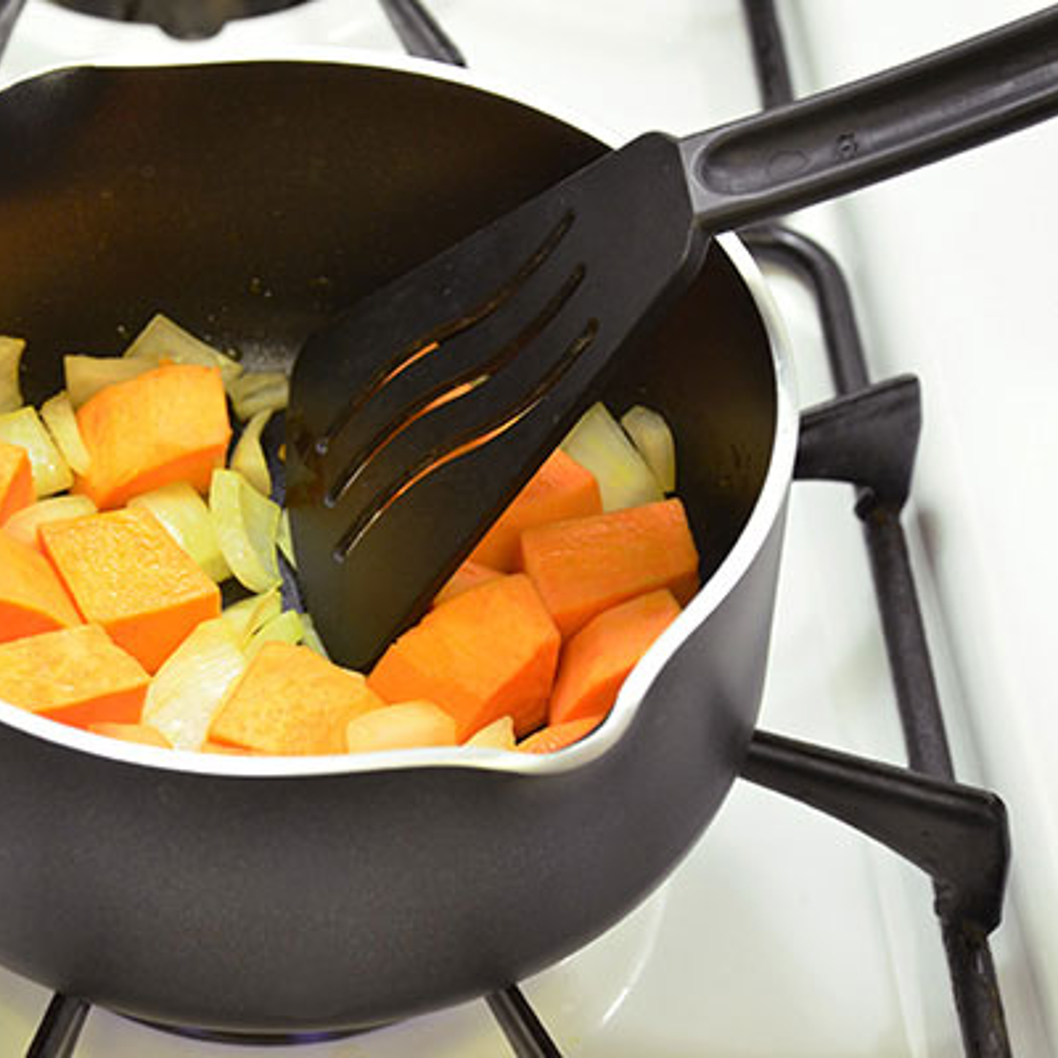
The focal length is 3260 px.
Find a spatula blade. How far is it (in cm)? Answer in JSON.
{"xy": [472, 390], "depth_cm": 55.7}
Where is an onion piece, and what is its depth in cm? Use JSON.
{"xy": [194, 683], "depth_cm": 55.9}
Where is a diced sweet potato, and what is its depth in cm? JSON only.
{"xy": [59, 675], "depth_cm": 53.3}
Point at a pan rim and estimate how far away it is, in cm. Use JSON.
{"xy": [263, 763], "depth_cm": 46.8}
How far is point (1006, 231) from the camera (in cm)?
65.0
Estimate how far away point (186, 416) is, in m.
0.601
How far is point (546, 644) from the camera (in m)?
0.557
